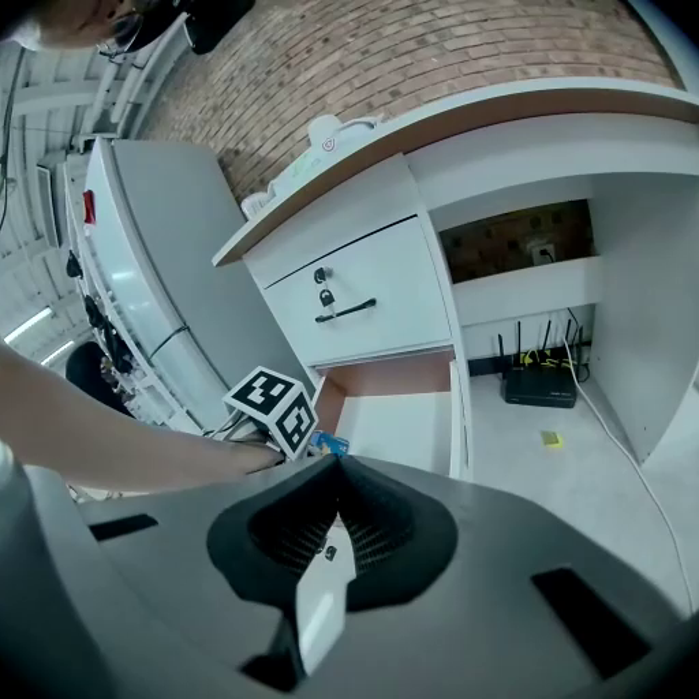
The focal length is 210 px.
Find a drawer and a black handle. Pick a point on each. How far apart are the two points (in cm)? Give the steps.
Drawer: at (382, 275), depth ≈ 28.4 cm
Black handle: at (367, 305), depth ≈ 30.5 cm
Gap across the image ≈ 4.5 cm
Depth gap = 30.5 - 28.4 = 2.1 cm
Distance = √(gap across the image² + depth gap²) = √(4.5² + 2.1²) = 5.0 cm
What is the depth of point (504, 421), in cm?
60.3
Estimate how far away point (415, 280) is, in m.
0.27
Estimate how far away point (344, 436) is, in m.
0.48
